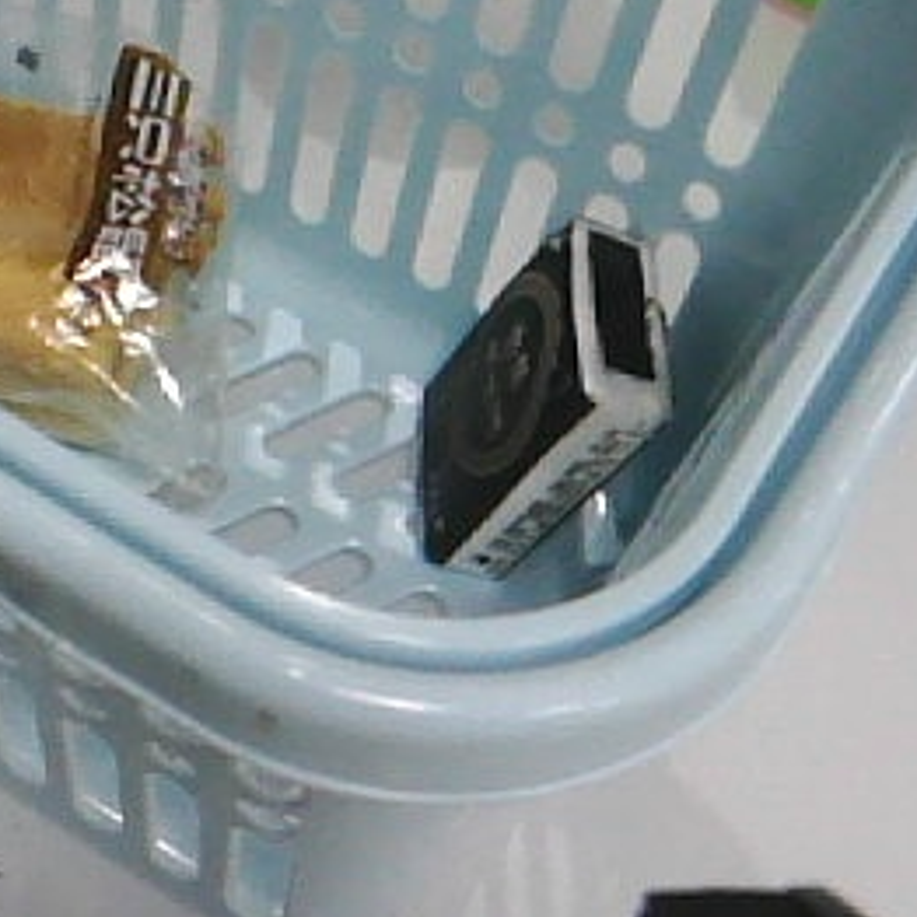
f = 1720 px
the dark tissue pack @ x=547, y=397 long side:
82 mm
dist the basket @ x=757, y=12 to the dark tissue pack @ x=547, y=397:
88 mm
